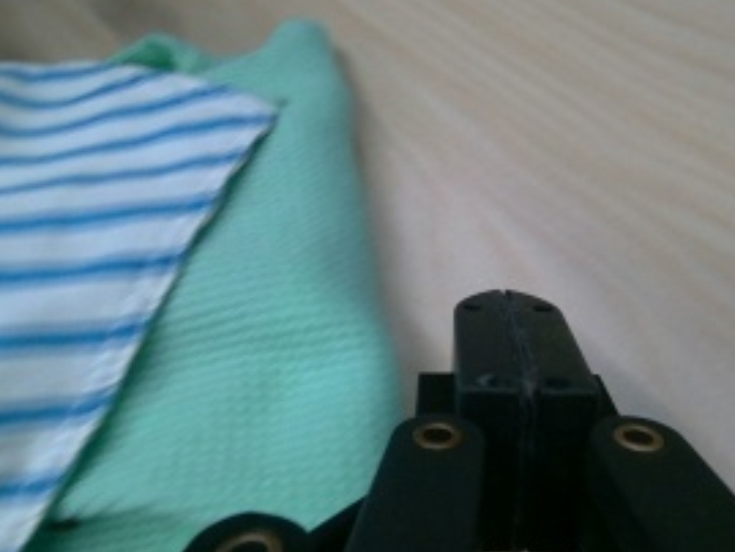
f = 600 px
Depth of the point at <301, 129> from the viewer? Tell me briefly. -> It's about 15.2 centimeters away.
depth of the point at <591, 293>
Tell me briefly. -> Around 13.5 centimeters.
How far back from the lens is the point at <165, 392>? Tell me briefly. -> 12.5 centimeters, roughly.
How far is the point at <460, 381> from where the picture was taken? Tell me briefly. -> The depth is 7.4 centimeters.
Please report the distance between the lens and the point at <613, 367>. Tell me briefly. -> Somewhere near 12.5 centimeters.
